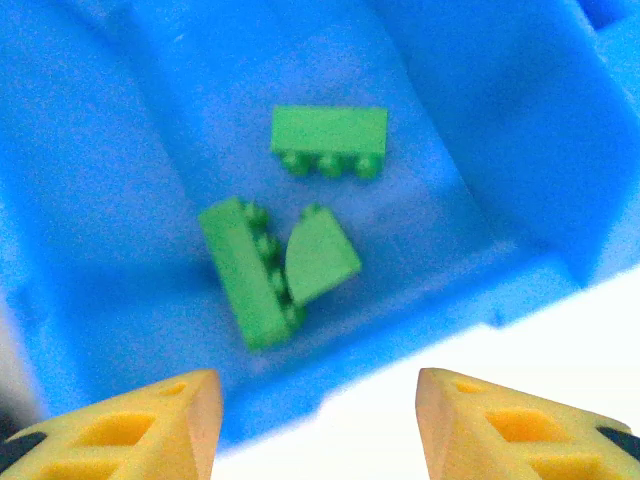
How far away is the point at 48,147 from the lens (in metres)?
0.122

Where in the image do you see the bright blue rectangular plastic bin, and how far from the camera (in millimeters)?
(150,120), 204 millimeters

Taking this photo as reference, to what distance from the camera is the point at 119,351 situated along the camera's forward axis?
11.0 cm

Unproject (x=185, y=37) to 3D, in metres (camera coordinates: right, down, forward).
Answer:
(-0.068, -0.107, 0.205)

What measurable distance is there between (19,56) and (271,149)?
3.59 inches

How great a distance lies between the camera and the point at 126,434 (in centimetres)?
7.2

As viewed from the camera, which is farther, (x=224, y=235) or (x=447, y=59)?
(x=224, y=235)

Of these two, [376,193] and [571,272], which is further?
[376,193]

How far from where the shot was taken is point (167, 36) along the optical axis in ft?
0.676

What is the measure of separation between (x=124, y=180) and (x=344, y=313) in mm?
112

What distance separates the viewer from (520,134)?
0.115 m

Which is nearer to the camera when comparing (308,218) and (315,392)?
(315,392)

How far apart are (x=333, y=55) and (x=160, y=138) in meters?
0.099

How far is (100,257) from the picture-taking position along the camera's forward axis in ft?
0.395

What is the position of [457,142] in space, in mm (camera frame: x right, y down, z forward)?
(60, -42, 165)

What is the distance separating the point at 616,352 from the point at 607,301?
0.023m

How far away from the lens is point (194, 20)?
20.4 centimetres

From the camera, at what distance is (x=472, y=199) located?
0.180 meters
